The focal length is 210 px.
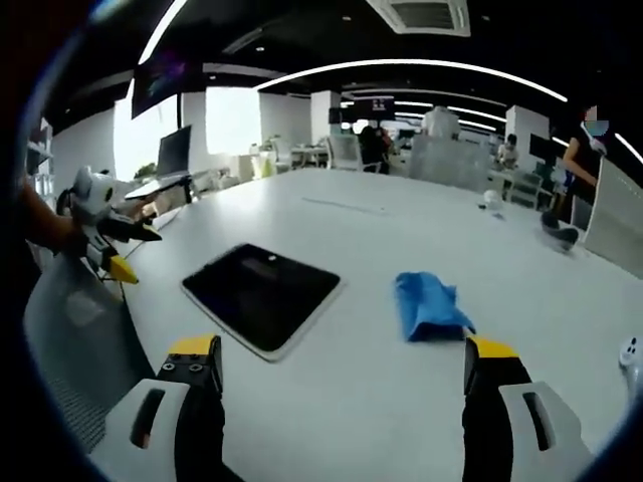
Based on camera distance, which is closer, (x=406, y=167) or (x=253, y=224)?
(x=253, y=224)

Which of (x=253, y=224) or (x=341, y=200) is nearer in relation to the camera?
(x=253, y=224)

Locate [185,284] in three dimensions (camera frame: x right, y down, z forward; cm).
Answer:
(-24.7, 6.3, 28.1)

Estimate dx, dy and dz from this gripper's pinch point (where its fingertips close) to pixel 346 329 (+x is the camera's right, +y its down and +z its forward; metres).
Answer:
(0.000, 0.040, 0.102)

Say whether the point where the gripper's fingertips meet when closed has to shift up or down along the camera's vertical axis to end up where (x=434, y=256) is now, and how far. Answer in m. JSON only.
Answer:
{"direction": "up", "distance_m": 0.036}

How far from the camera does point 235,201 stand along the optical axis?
2.283ft

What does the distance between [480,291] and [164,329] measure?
1.529 ft

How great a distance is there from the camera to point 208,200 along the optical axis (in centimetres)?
74.9

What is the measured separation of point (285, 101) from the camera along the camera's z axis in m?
5.372

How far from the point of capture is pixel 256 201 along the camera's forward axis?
2.220 ft

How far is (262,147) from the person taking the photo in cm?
399.9

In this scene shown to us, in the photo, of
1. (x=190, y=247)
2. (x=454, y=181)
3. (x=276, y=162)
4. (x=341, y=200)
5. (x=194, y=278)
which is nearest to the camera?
(x=194, y=278)

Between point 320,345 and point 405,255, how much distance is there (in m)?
0.233

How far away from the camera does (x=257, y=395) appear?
152 mm

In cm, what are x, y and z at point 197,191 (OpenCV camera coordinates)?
(-152.6, -60.5, 192.5)

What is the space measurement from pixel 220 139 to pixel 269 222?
5.331 metres

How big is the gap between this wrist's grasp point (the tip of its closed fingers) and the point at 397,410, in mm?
100

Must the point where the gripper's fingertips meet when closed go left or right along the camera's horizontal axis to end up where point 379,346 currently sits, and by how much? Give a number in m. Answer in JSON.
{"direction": "right", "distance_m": 0.035}

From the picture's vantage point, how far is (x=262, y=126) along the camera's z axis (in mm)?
5093

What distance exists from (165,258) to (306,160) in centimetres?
416.6

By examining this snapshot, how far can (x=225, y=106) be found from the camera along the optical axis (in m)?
4.033

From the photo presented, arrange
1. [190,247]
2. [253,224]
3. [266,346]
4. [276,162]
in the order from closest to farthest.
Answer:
[266,346]
[190,247]
[253,224]
[276,162]

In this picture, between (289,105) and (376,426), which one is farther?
(289,105)

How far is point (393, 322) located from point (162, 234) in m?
0.636

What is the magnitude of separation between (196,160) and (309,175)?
459.3 centimetres

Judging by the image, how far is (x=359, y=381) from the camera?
17.2 cm

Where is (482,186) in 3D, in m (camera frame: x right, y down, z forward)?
(0.765, -0.313, 0.886)
